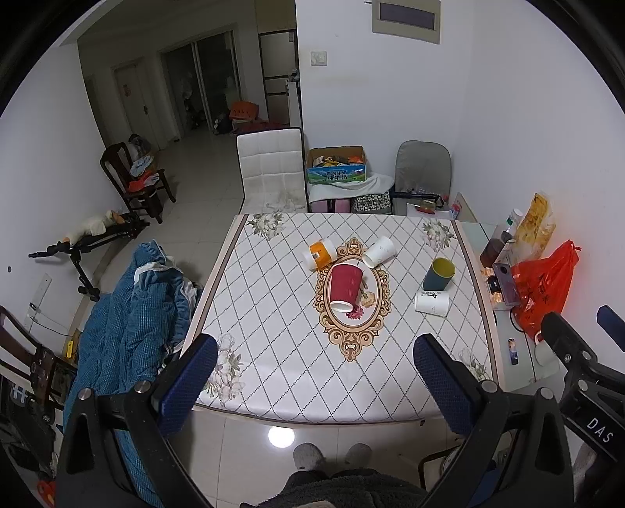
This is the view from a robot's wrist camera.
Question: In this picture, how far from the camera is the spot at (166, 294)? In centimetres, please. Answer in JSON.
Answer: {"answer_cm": 97.0}

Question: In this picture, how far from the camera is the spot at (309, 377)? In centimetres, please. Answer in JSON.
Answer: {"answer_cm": 51.4}

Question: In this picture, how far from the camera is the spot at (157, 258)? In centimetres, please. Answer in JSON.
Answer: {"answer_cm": 105.6}

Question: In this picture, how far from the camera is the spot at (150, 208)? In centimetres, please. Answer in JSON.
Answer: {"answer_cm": 196.1}

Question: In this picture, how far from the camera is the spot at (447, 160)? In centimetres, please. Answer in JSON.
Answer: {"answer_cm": 126.2}

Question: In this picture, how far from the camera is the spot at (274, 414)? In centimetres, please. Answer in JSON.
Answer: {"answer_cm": 46.3}

